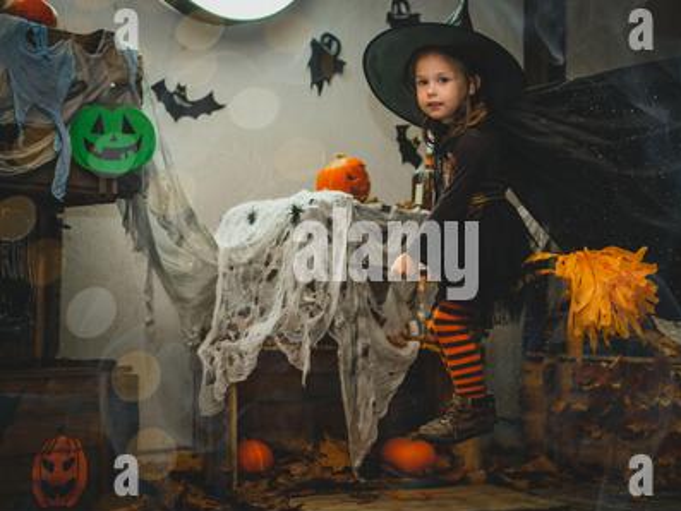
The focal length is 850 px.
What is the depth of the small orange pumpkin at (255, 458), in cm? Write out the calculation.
Edges: (237, 456), (273, 456)
Physical span ≈ 10.3 cm
Apparent span = 273 − 237 = 36 px
Depth = focal length × physical span ÷ apparent span = 850 × 10.3 ÷ 36 = 243.2 cm
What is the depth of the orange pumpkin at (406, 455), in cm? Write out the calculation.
Edges: (382, 450), (436, 461)
Physical span ≈ 16.3 cm
Apparent span = √((436 − 382)² + (461 − 450)²) = 55 px
Depth = focal length × physical span ÷ apparent span = 850 × 16.3 ÷ 55 = 251.9 cm
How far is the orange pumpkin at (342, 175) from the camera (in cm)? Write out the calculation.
Edges: (314, 181), (370, 181)
Physical span ≈ 16.8 cm
Apparent span = 370 − 314 = 56 px
Depth = focal length × physical span ÷ apparent span = 850 × 16.8 ÷ 56 = 255.0 cm
